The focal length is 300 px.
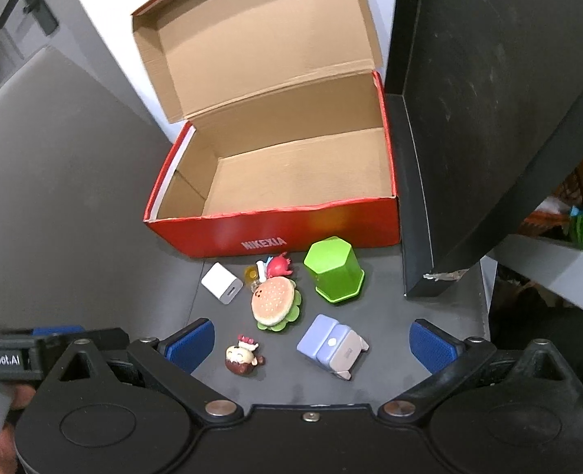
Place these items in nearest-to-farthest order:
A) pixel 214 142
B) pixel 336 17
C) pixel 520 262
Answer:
pixel 520 262 < pixel 336 17 < pixel 214 142

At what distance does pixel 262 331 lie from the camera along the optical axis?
348 mm

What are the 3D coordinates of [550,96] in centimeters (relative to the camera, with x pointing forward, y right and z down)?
(11.3, 14.6, -8.3)

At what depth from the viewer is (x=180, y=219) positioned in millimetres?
339

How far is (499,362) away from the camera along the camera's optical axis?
67mm

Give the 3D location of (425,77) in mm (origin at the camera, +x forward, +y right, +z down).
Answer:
(334, 173, -212)

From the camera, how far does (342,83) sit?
0.37m

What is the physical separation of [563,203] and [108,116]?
595 mm

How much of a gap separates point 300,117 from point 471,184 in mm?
290

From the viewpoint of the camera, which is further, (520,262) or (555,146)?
(520,262)

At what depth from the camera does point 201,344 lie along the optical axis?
4.39 inches

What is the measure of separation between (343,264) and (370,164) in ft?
0.60

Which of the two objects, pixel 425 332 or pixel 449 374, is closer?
pixel 449 374

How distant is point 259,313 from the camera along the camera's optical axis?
0.33m

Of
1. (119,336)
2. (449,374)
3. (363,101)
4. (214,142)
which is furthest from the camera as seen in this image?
(214,142)

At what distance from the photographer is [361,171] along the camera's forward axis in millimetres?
413

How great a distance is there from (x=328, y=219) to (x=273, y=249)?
0.11 meters

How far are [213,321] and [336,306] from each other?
16.3 cm

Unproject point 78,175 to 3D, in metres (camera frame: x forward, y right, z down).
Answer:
(0.336, -0.294, -0.085)

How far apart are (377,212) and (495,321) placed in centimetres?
38.4

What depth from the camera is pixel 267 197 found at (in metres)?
0.45

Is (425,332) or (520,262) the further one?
(520,262)

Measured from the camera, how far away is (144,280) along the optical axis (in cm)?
40.5
